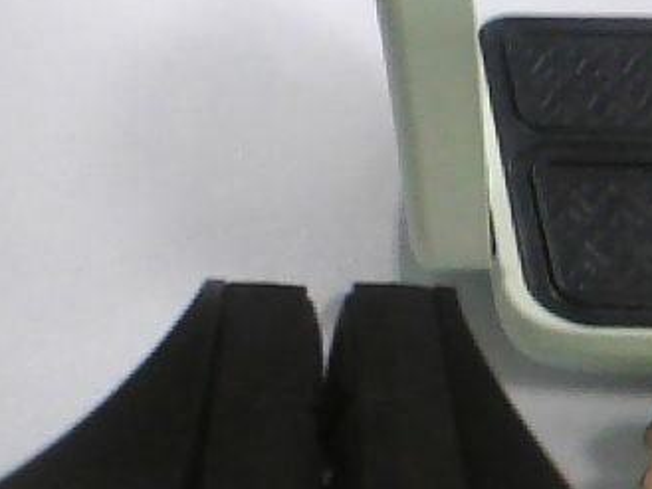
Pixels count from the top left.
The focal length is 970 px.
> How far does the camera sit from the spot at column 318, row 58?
66.2cm.
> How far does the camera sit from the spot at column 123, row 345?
48.7cm.
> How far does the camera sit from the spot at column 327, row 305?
50.4cm.
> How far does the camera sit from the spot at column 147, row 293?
51.0cm.
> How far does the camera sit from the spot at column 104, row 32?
68.4cm.
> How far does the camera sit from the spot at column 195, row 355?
10.1cm.
